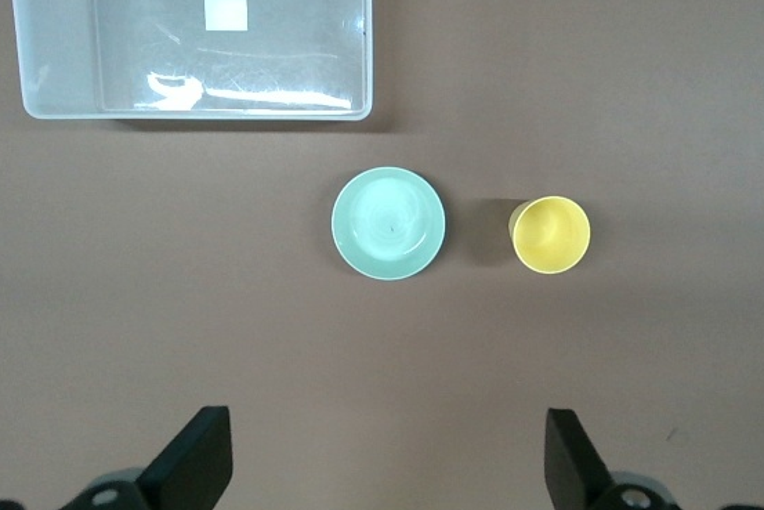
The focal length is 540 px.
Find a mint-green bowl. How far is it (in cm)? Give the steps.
Location: (387, 214)
Opposite edges: (332, 223), (444, 223)
Apparent size = 444 - 332 = 112 px
Actual size ≈ 12.2 cm
Distance = focal length × actual size / apparent size = 540 × 12.2 / 112 = 58.8 cm
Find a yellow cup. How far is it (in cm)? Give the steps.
Location: (547, 225)
Opposite edges: (549, 196), (549, 272)
Apparent size = 272 - 196 = 76 px
Actual size ≈ 8.2 cm
Distance = focal length × actual size / apparent size = 540 × 8.2 / 76 = 58.3 cm
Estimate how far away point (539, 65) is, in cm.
58.1
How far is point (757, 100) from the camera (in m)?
0.59
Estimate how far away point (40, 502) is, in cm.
64.3
